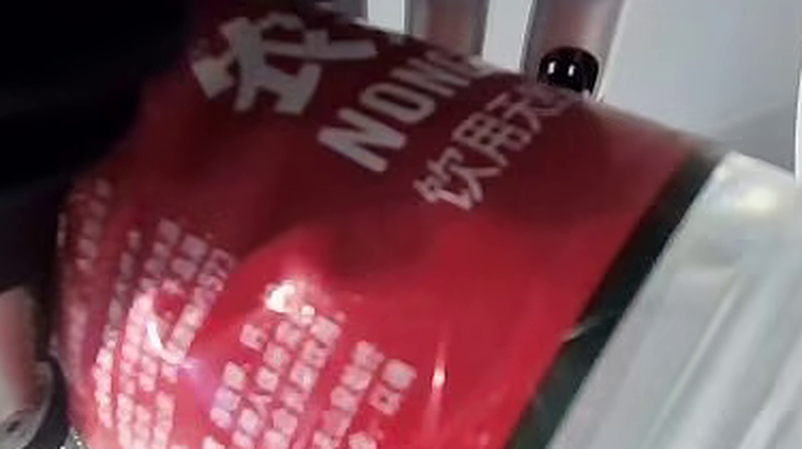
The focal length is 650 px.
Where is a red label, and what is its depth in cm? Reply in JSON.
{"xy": [338, 249], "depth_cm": 6.2}
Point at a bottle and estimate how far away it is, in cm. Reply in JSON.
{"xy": [559, 430], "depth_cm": 5.6}
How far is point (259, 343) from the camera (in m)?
0.06
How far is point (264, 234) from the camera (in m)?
0.06
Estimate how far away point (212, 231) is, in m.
0.07
